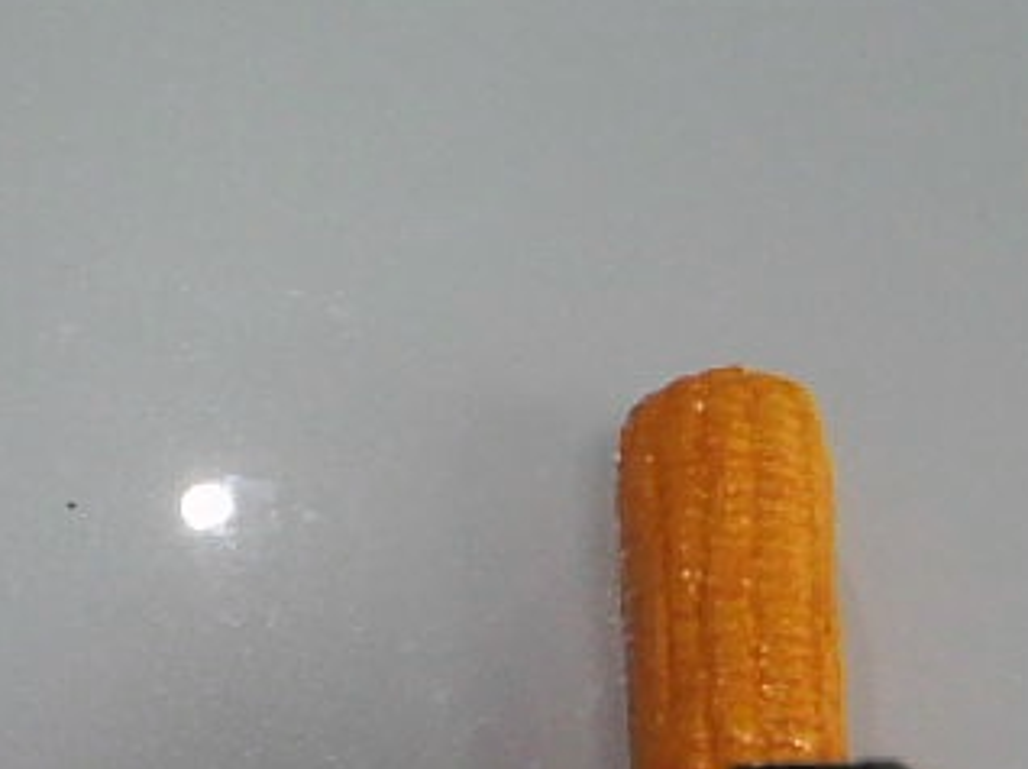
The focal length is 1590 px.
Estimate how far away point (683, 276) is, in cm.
40.7
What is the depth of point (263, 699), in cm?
35.8
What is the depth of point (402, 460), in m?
0.388
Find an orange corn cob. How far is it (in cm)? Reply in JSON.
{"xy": [725, 463], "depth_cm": 32.6}
